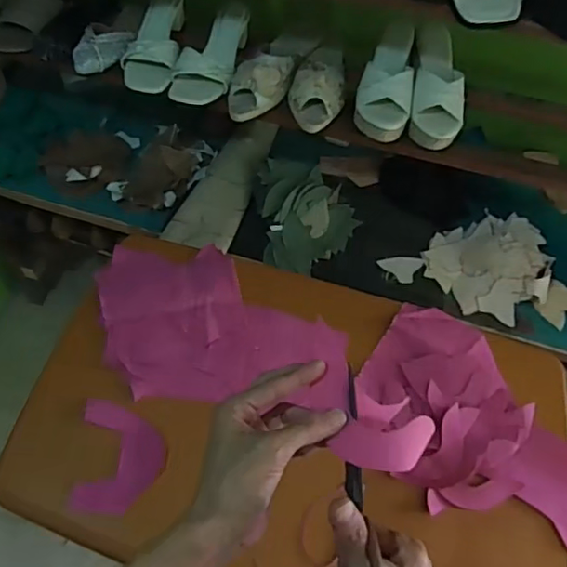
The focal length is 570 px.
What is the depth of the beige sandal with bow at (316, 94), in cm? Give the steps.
Endpoints: (316, 48), (316, 133)
Physical size ≈ 14.2 cm
Size in the image = 133 − 48 = 85 px
Depth = focal length × physical size / size in the image = 570 × 14.2 / 85 = 95.2 cm
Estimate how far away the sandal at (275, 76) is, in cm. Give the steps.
Endpoints: (292, 33), (235, 122)
Physical size ≈ 17.7 cm
Size in the image = √((292 − 235)² + (122 − 33)²) = 106 px
Depth = focal length × physical size / size in the image = 570 × 17.7 / 106 = 95.2 cm
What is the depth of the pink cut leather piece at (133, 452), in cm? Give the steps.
Endpoints: (115, 403), (96, 514)
Physical size ≈ 15.5 cm
Size in the image = √((115 − 96)² + (514 − 403)²) = 113 px
Depth = focal length × physical size / size in the image = 570 × 15.5 / 113 = 78.2 cm
